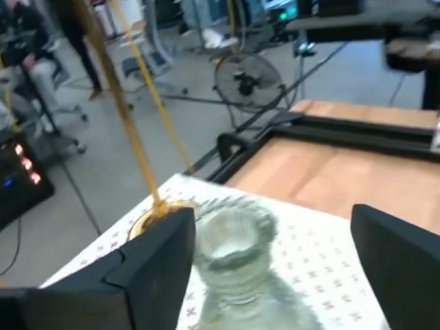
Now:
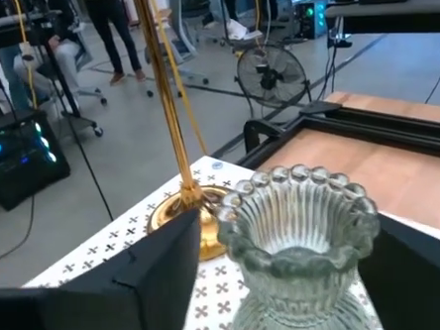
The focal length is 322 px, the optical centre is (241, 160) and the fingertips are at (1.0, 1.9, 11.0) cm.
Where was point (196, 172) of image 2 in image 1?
[167, 190]
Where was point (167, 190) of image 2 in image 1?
[144, 207]
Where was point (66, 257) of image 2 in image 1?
[57, 273]
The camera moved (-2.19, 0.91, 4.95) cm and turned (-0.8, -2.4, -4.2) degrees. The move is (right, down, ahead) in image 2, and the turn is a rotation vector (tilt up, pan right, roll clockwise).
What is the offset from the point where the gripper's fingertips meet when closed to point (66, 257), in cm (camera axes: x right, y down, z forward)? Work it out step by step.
In image 1: (57, 273)
Lens distortion: small
Corrected for the turn = (57, 273) rotated by (0.8, 2.4, 4.2) degrees = (68, 253)
Shift in y = 253 - 257 = -4 px, too small to triangulate
Depth ≈ 19.8 cm
Right of the camera = (x - centre x) * depth / focal length = (66 - 241) * 19.8 / 322 = -10.8 cm
Down from the camera = (y - centre y) * depth / focal length = (257 - 160) * 19.8 / 322 = 6.0 cm
Offset = (right, down, depth) - fingertips = (-10.8, 6.0, 19.8) - (1.0, 1.9, 11.0) = (-11.8, 4.1, 8.8) cm
Would closing now pinch that exact spot? no
